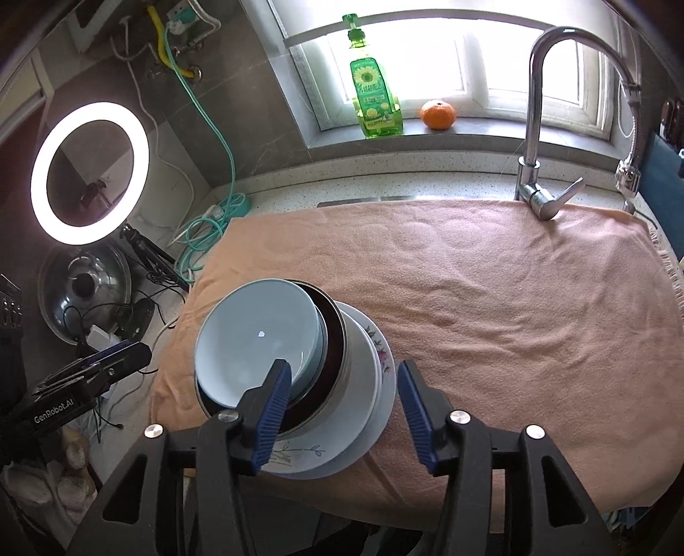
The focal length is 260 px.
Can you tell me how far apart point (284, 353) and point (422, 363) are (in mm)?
144

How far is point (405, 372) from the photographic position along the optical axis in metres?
0.108

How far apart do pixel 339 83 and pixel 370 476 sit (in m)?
0.740

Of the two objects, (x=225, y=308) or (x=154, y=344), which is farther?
(x=154, y=344)

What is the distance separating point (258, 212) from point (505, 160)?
573 mm

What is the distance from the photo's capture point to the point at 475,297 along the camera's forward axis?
0.283m

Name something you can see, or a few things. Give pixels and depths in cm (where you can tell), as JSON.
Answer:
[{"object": "faucet", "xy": [534, 128], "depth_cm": 24.0}, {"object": "blue bowl", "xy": [256, 334], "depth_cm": 21.0}, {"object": "orange", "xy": [437, 115], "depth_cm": 40.8}, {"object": "ring light", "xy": [88, 171]}, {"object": "pot lid", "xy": [81, 291]}, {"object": "green soap bottle", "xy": [374, 98], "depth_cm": 39.8}]

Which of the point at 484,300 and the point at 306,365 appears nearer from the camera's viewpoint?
the point at 306,365

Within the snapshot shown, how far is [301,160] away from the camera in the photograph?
569 mm

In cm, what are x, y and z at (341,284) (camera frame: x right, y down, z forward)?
(-0.3, -1.7, 34.6)

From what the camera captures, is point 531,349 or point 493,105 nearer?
point 531,349

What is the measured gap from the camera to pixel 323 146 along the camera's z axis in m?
0.525

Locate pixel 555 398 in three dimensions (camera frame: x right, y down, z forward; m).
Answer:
(0.218, 0.104, 0.192)

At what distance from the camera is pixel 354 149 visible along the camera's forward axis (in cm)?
51.7

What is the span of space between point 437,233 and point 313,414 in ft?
0.975

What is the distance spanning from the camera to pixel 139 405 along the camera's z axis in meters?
0.374

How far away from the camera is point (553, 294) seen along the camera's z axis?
24.9 centimetres

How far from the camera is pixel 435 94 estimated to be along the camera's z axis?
0.448m
